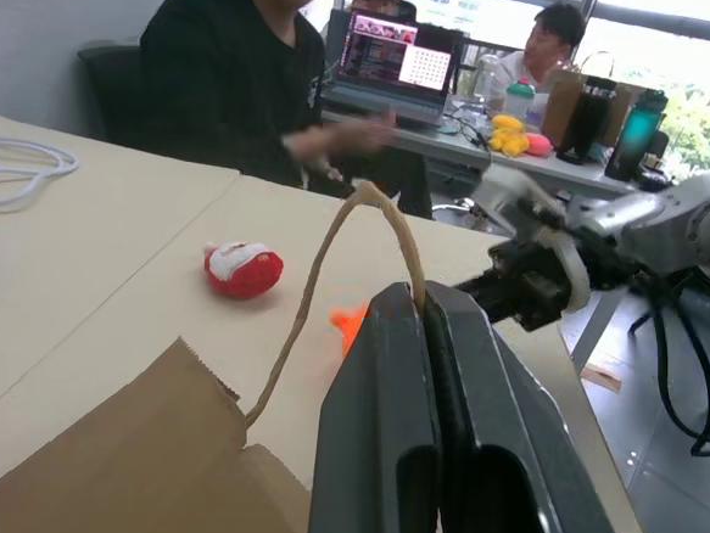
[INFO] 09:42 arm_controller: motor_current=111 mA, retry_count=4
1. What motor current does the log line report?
111 mA
2. What's the straight distance from the lit screen at (392,65) over to the surface at (546,119)?
406 millimetres.
3. Judging from the image, how far is the surface at (454,32) from the surface at (397,39)?
142 millimetres.
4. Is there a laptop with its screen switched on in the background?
Yes, an open laptop in the background has its screen on.
5. Is the surface at (518,387) or the surface at (454,32) the nearer one?
The surface at (518,387).
6. Of the surface at (508,198) and the lit screen at (392,65), which sits deeper in the scene?
The lit screen at (392,65).
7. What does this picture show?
A dark gripper holds the twisted handle of a brown paper bag over a pale table, with a red and white toy on the table, another robot arm to the right and people in the background.
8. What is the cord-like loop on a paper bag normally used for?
It is a handle for carrying the bag.
